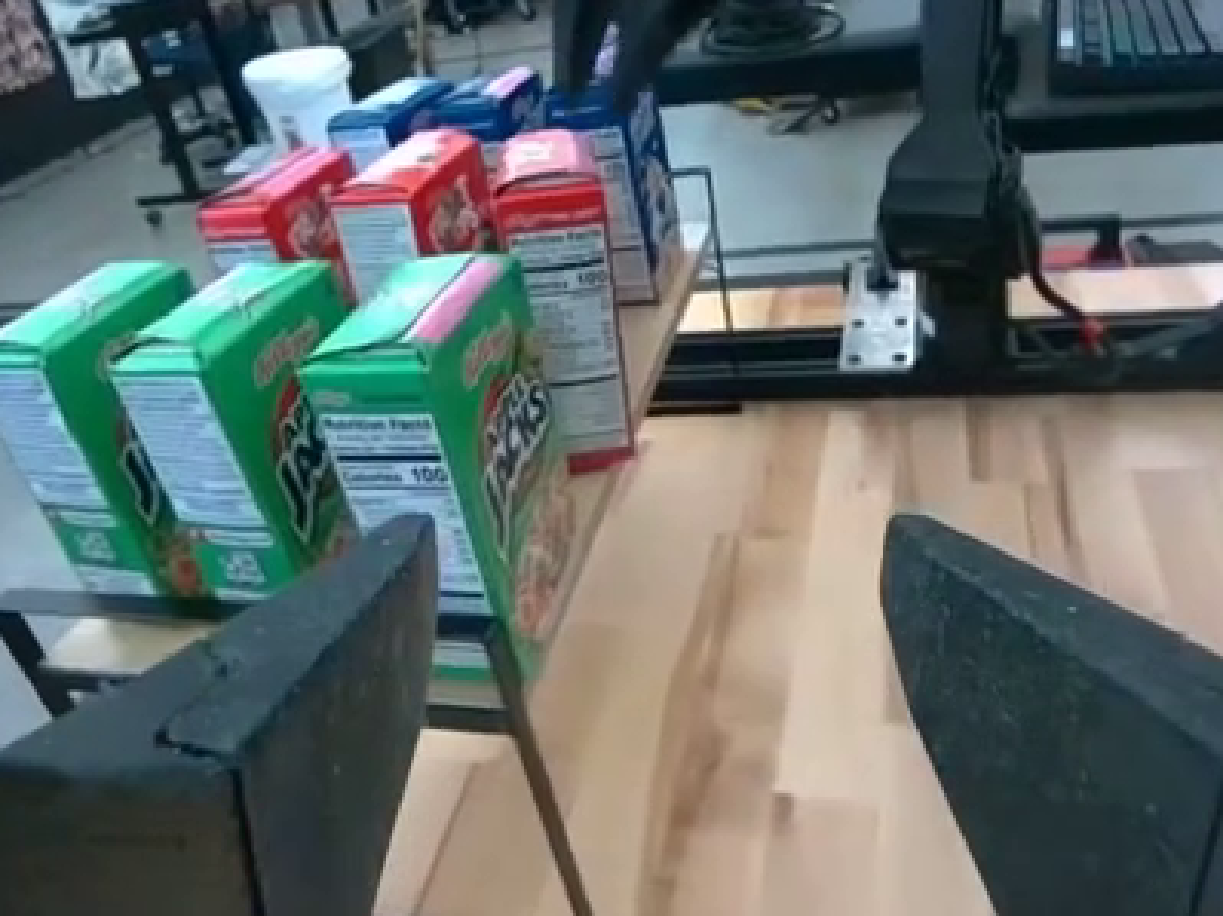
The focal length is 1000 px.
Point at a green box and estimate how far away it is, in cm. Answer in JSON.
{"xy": [35, 369], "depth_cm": 32.2}
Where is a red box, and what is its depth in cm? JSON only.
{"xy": [412, 206], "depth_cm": 40.0}
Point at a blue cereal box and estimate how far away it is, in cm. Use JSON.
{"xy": [375, 124], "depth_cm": 53.4}
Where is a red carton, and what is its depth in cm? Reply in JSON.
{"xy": [553, 225], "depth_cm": 36.4}
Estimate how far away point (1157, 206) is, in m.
2.782
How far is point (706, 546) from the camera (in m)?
0.587
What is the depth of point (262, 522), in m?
0.318
